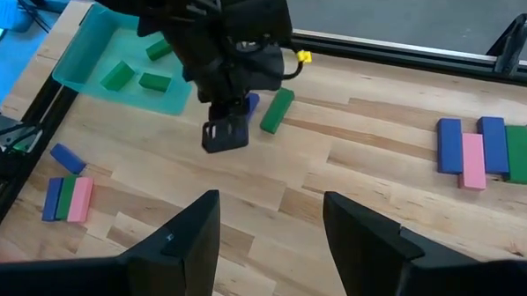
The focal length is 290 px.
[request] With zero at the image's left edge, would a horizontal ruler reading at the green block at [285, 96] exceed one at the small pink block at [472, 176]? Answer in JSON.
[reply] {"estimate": "no"}
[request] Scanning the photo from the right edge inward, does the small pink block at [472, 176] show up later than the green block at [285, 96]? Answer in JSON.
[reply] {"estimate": "no"}
